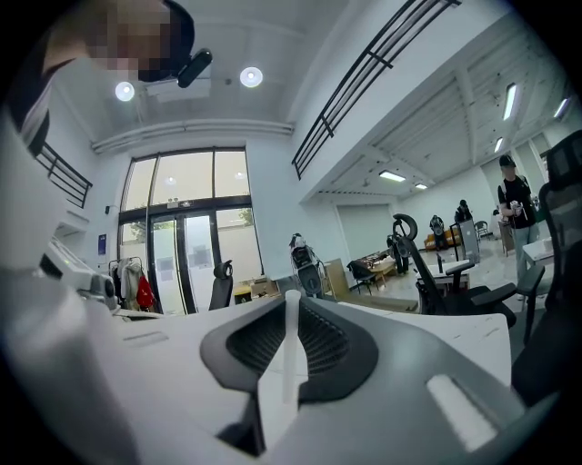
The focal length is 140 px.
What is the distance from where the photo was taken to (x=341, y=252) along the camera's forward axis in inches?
137.86

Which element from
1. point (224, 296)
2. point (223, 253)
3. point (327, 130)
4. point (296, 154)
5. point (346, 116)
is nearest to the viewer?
point (224, 296)

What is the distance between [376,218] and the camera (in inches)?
172.12

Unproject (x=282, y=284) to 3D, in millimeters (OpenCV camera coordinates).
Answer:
(-197, 1021, 2475)

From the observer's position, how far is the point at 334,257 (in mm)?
3388

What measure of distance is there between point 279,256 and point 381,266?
2.642 metres

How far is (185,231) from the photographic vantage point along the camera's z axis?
2615 mm

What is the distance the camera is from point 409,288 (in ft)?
7.221

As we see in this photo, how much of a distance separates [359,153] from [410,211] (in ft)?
13.180

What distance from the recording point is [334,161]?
2110 millimetres

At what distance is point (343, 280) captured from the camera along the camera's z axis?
320.3 centimetres

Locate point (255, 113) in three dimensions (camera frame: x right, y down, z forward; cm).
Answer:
(-110.7, -342.8, 322.7)

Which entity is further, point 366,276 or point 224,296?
point 366,276

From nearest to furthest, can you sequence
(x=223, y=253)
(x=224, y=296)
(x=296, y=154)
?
(x=224, y=296) < (x=223, y=253) < (x=296, y=154)

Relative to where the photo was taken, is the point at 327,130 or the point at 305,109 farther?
the point at 305,109

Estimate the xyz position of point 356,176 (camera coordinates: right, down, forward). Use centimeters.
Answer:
(155.9, -133.6, 308.5)

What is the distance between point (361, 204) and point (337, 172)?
7.953ft

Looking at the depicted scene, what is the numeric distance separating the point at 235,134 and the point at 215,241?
2967mm

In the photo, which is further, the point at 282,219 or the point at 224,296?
the point at 282,219

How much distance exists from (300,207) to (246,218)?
1.360m

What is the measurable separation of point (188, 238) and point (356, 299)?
12.742ft

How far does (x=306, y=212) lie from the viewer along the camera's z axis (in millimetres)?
3472

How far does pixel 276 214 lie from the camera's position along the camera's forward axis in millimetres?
3203
